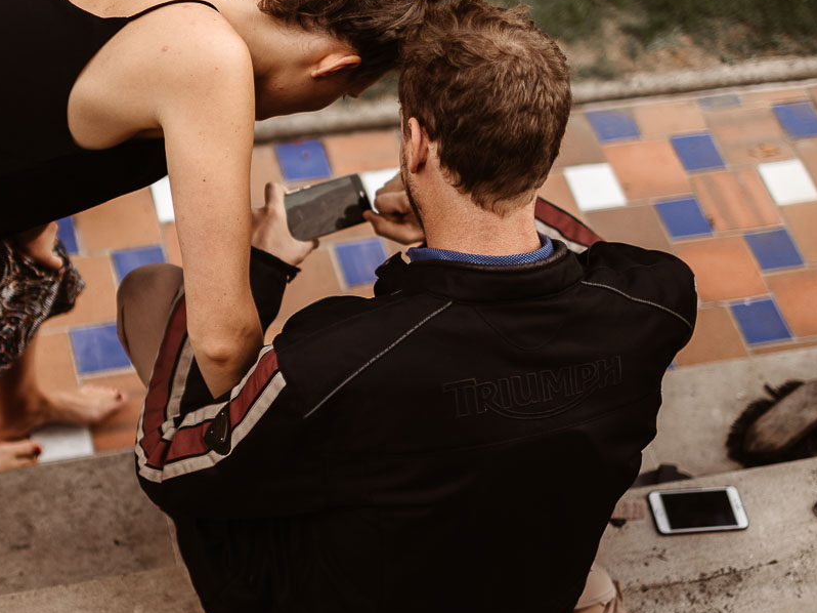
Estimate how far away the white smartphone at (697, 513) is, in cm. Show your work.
Edge pixels: (651, 513), (744, 508)
Real size across the line of sight: about 25.6 cm
Size in pixels = sqrt((744 - 651)^2 + (513 - 508)^2) = 93 px
Focal length: about 1050 px
Depth = focal length * real size / size in pixels = 1050 * 25.6 / 93 = 289.0 cm
